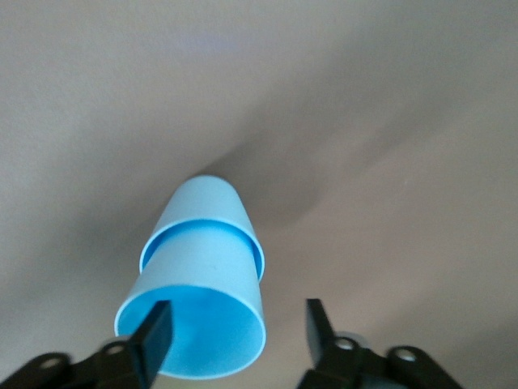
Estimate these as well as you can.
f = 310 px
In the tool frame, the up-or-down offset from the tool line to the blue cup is 3 centimetres up.
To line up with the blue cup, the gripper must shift left.
